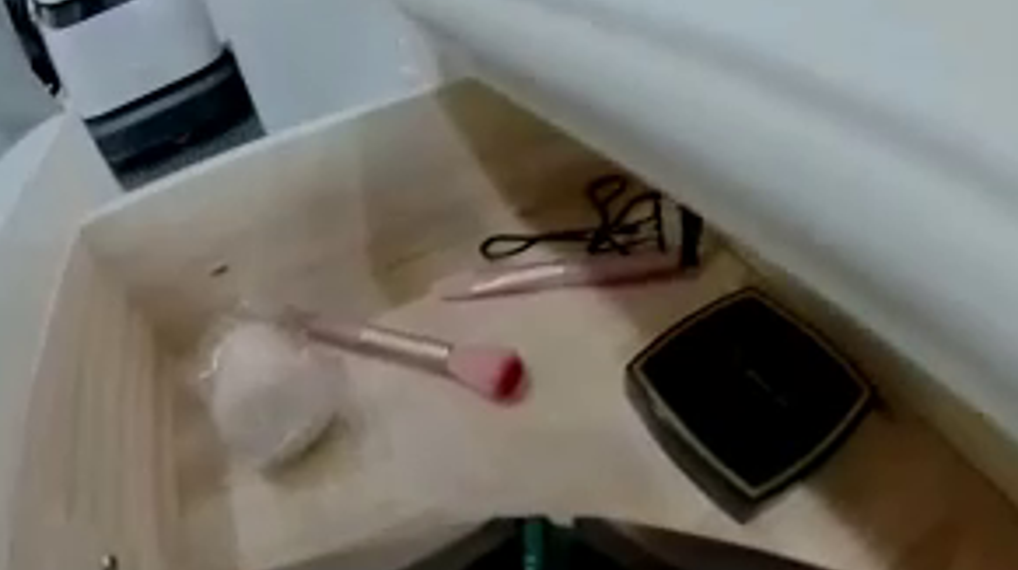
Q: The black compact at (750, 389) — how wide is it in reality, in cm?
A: About 6.5 cm.
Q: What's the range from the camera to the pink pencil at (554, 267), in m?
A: About 0.220 m.
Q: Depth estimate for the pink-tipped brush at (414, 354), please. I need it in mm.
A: About 195 mm.
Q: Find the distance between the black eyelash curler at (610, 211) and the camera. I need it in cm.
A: About 23.9 cm.
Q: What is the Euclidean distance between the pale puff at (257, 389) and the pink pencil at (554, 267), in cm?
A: About 12.2 cm.
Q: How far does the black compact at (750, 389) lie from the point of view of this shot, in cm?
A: About 16.3 cm.
